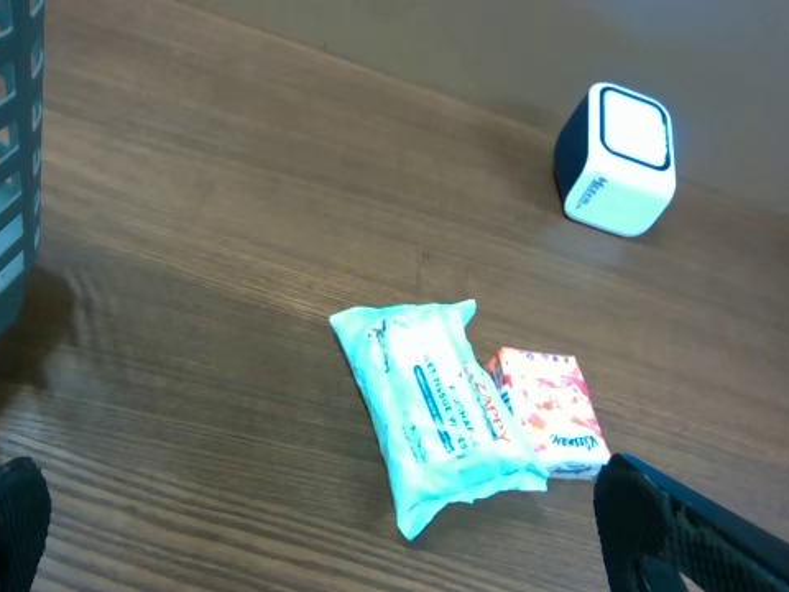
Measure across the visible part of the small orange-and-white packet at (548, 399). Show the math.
Real size ≈ 8.0 cm
Endpoints: (524, 350), (588, 478)
Size in the image = sqrt((588 - 524)^2 + (478 - 350)^2) = 143 px
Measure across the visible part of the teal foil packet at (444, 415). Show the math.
Real size ≈ 10.9 cm
Endpoints: (408, 305), (473, 500)
Size in the image = sqrt((473 - 408)^2 + (500 - 305)^2) = 206 px
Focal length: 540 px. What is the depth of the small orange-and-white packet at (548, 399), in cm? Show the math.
Distance from the camera = focal length * real size / size in the image = 540 * 8.0 / 143 = 30.2 cm
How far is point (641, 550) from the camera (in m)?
0.079
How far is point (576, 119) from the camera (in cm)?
52.0
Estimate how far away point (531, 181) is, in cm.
52.6
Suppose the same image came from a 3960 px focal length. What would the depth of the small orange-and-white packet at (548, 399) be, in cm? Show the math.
Distance from the camera = focal length * real size / size in the image = 3960 * 8.0 / 143 = 221.5 cm
